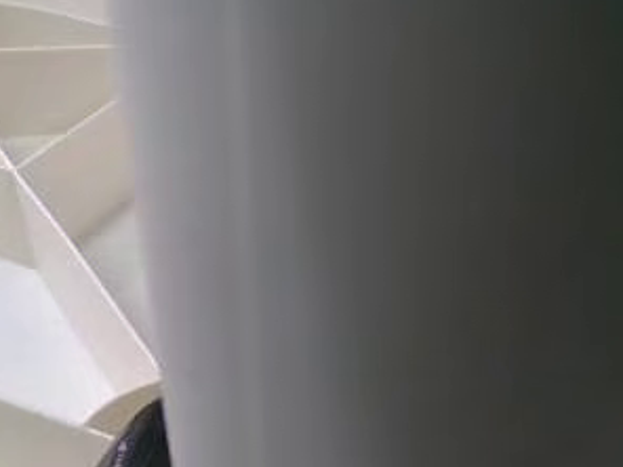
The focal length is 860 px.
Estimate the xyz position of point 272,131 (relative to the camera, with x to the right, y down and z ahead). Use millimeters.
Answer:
(-2, -6, 50)

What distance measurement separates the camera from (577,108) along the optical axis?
0.043m

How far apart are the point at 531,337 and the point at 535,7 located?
1.8 centimetres

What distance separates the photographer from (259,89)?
49 millimetres

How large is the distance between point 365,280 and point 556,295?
1.1 cm

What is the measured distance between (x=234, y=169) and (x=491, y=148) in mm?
16

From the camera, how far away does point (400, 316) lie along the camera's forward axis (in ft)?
0.164

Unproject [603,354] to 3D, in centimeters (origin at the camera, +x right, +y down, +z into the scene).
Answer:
(1.7, 0.7, 4.8)

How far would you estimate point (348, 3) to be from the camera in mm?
45

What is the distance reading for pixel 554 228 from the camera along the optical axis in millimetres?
46

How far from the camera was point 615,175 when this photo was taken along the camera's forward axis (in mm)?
44

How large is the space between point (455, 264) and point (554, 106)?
10 millimetres

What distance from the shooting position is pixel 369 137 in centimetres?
4.7

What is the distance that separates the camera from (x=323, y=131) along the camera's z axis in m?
0.048

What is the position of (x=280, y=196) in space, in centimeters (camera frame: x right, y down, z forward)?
(-0.2, -0.2, 5.1)

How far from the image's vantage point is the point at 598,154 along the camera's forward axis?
0.044m
